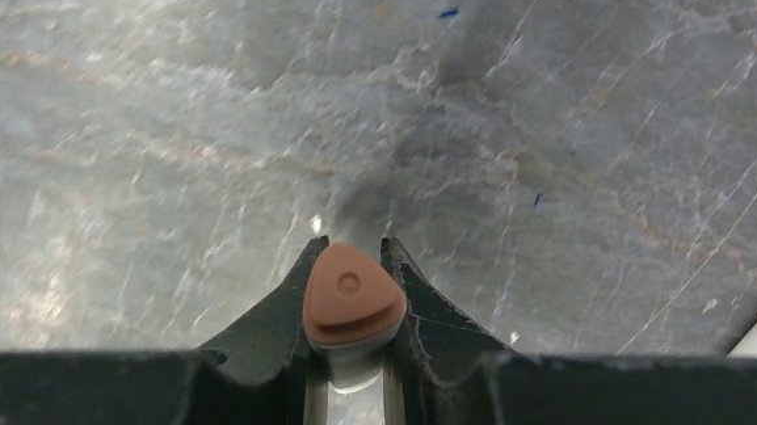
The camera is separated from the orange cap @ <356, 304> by ten centimetres.
